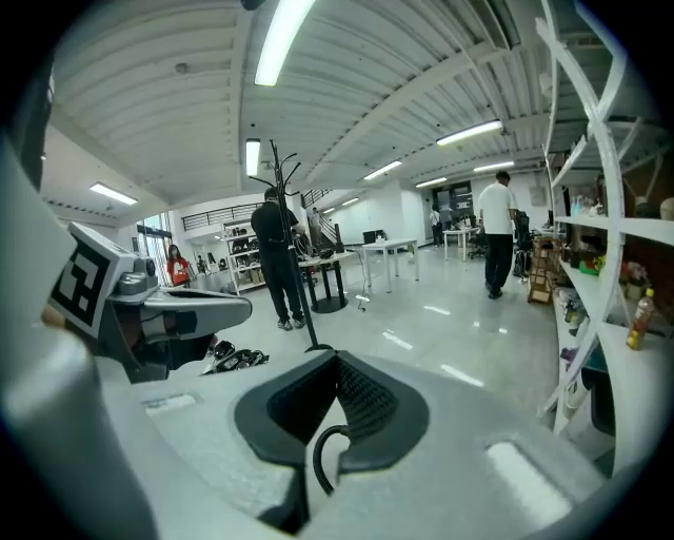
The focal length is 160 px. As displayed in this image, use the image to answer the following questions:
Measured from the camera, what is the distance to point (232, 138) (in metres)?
1.608

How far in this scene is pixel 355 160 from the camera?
3.530 metres

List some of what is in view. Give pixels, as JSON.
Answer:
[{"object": "black hose", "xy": [317, 456]}]

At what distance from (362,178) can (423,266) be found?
132.06 inches

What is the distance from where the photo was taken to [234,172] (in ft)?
9.010

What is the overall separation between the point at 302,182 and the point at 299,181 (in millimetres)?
96

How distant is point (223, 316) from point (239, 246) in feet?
13.696

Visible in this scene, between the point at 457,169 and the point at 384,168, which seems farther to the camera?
the point at 457,169

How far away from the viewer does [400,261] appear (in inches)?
173.06

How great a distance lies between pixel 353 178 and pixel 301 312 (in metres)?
4.511

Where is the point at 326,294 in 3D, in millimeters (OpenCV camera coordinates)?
(-193, 382, 2511)

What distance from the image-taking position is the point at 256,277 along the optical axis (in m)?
3.721

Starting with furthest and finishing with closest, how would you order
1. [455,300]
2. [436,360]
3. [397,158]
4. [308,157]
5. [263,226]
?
[397,158], [308,157], [455,300], [263,226], [436,360]

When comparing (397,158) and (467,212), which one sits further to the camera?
(467,212)

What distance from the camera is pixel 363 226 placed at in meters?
5.212

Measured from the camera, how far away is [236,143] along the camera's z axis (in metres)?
1.731

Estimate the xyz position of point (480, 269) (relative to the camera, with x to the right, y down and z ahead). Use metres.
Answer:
(2.853, -0.029, 2.577)

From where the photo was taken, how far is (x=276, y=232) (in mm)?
1519
